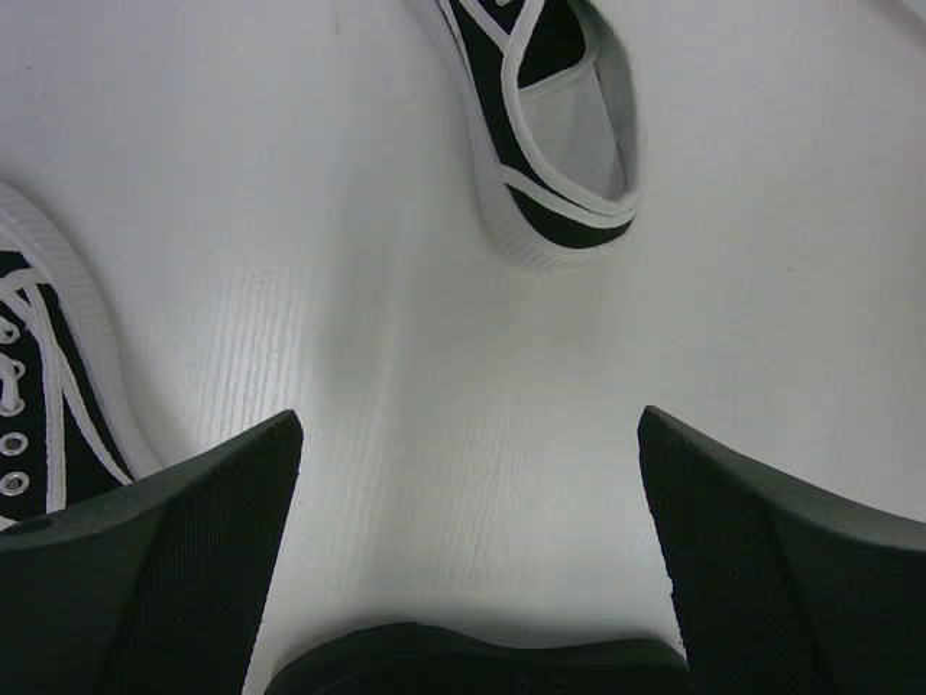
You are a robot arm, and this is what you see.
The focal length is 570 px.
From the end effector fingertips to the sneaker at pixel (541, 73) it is 19.4cm.
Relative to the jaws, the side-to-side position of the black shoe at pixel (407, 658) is 3.2cm to the left.
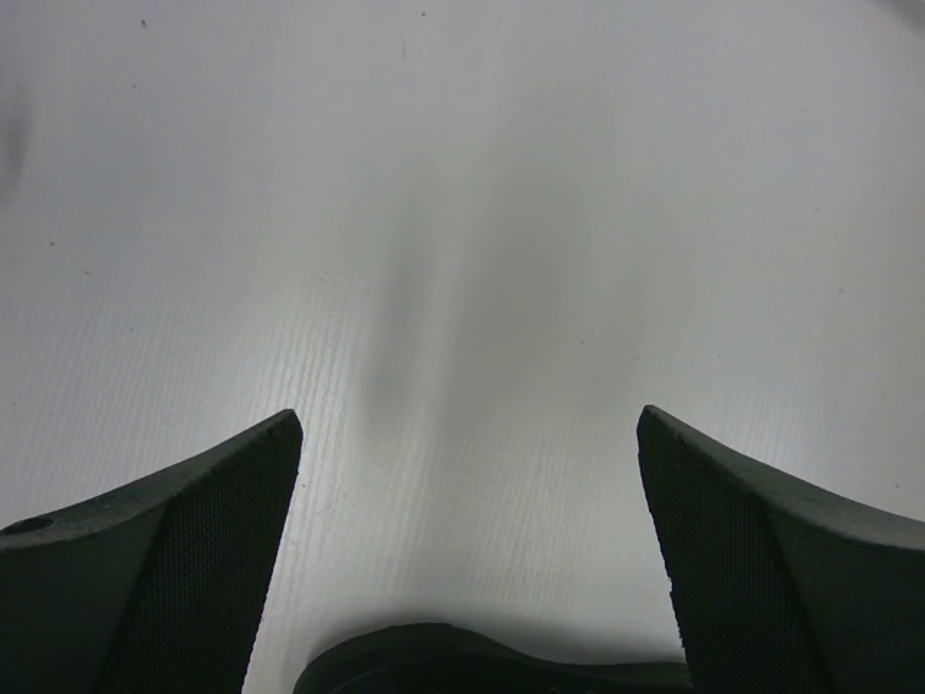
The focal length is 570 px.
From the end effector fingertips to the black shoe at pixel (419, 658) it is 19.8cm.
